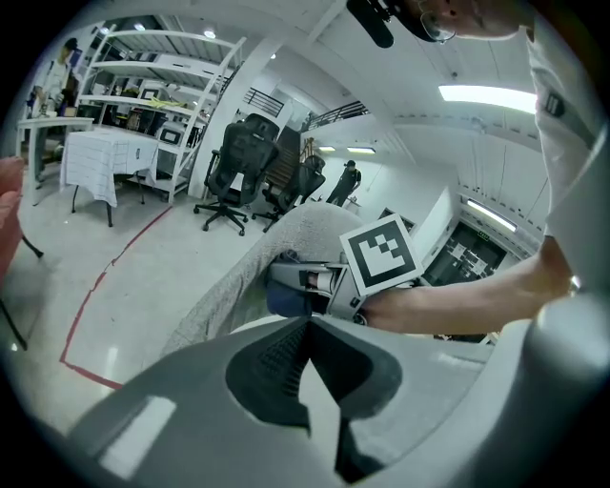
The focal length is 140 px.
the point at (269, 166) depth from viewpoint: 1.25 meters
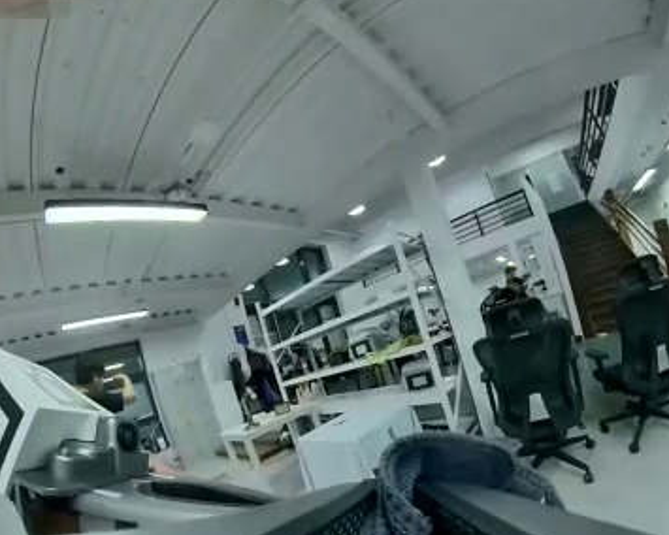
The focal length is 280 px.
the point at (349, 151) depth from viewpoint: 2.71 meters
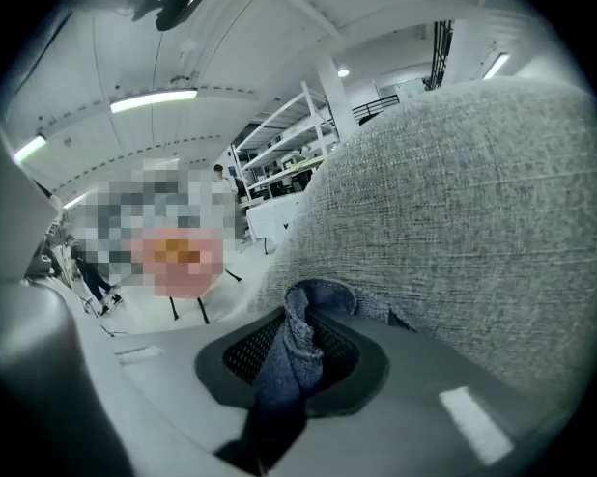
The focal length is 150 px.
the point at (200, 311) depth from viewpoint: 1.12 meters
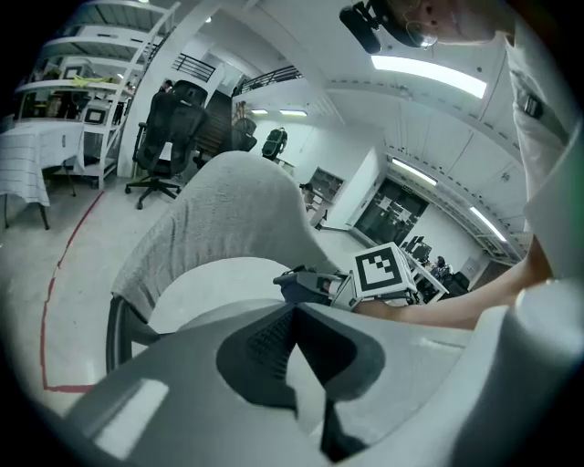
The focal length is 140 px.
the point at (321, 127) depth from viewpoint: 3.26 meters
